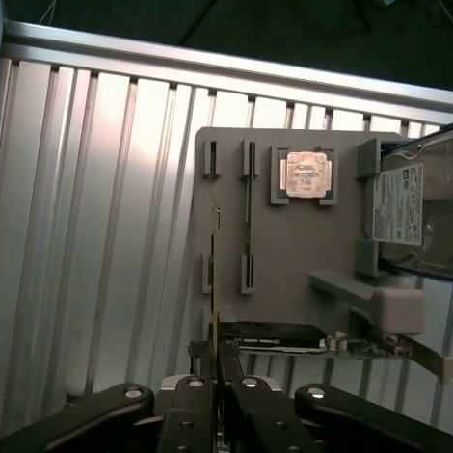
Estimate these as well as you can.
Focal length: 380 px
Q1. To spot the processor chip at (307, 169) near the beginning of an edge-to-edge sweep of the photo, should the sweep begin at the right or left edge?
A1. right

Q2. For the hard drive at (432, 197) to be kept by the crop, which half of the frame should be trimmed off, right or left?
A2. left

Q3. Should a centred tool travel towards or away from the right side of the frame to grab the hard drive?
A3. towards

